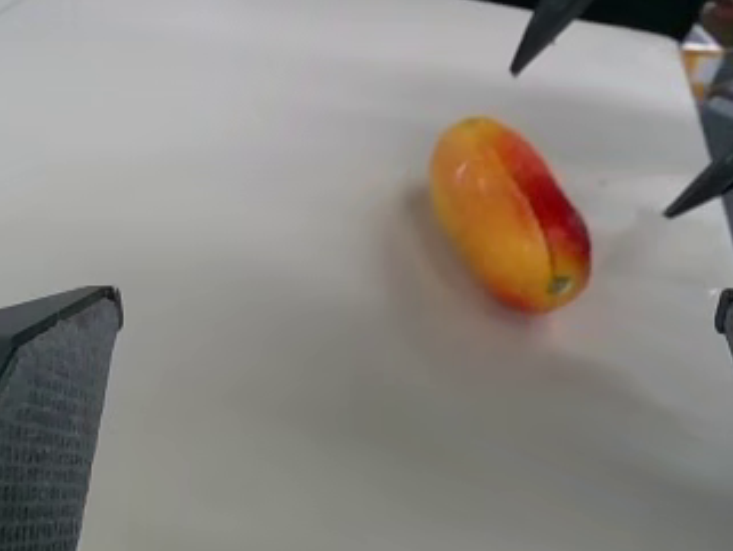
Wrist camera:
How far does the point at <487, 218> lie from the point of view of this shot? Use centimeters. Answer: Roughly 31.5 centimeters.
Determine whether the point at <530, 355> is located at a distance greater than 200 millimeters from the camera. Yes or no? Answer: yes
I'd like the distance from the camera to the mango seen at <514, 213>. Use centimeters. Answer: The depth is 30.8 centimeters.
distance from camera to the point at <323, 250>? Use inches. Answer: Its depth is about 13.7 inches.
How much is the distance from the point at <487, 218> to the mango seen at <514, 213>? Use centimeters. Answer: Somewhere around 1.1 centimeters.
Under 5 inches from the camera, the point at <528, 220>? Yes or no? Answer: no
